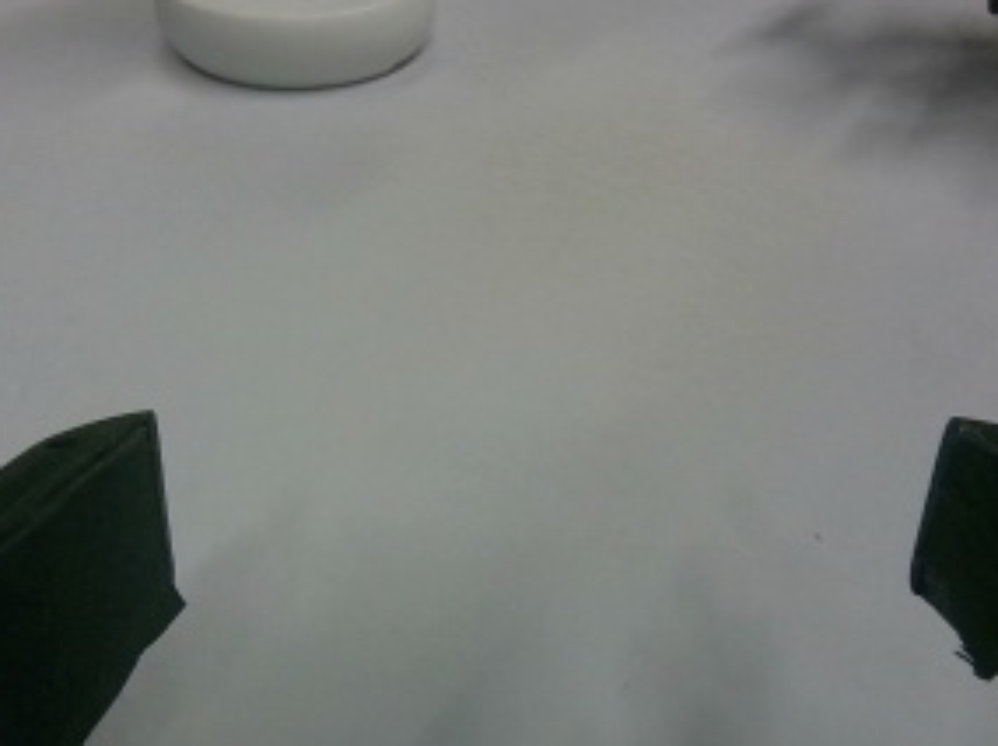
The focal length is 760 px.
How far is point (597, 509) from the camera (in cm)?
17.1
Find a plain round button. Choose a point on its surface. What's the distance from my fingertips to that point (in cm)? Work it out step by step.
Where the fingertips would meet: pixel (538, 457), depth ~ 11.2 cm
Plain round button: pixel (285, 40), depth ~ 28.9 cm
Forward = object depth - fingertip depth = 28.9 - 11.2 = 17.7 cm
Right of the fingertips ~ -8.0 cm
Down from the fingertips ~ -14.9 cm
Total distance = sqrt(forward**2 + right**2 + down**2) = sqrt(17.7**2 + (-8.0)**2 + (-14.9)**2) = 24.5 cm
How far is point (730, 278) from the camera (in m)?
0.232
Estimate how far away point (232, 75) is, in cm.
30.2
